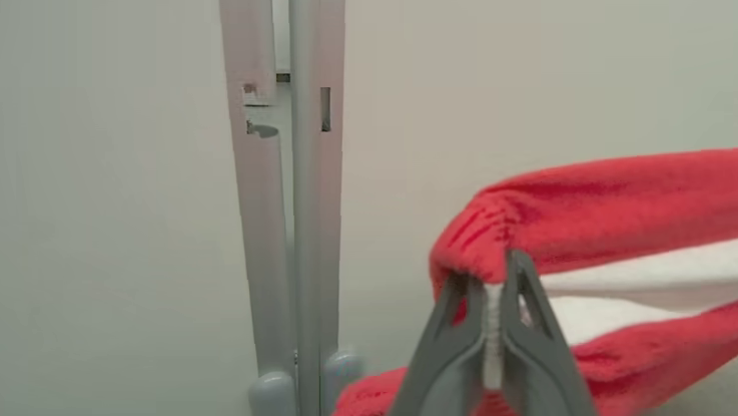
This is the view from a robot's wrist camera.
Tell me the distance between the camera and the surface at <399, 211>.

45.3 cm

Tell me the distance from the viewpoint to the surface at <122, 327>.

40.9 cm

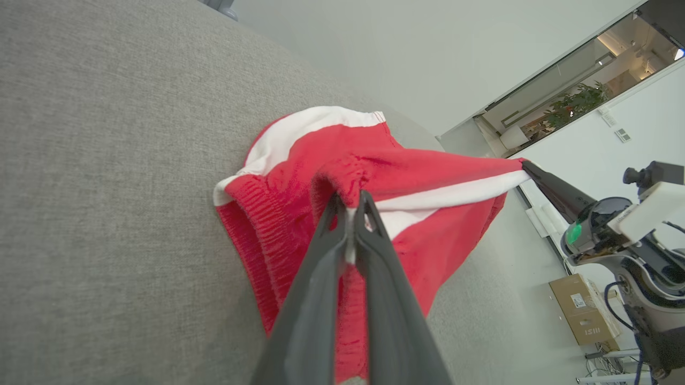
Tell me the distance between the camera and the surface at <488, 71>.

91.0 cm

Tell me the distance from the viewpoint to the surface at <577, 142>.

307.0 cm

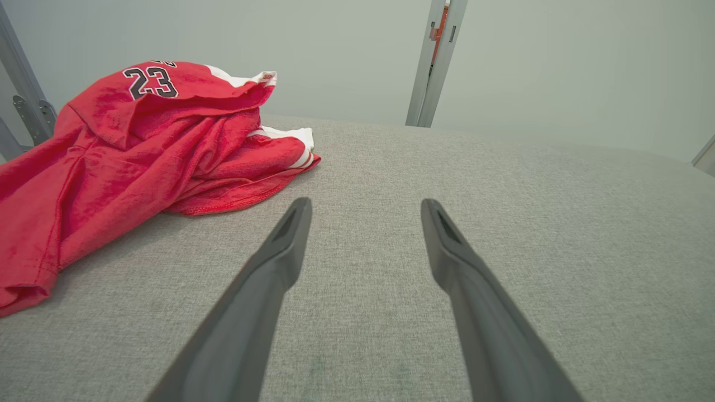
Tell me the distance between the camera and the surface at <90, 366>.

14.4 cm

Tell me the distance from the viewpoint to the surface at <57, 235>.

17.3 cm

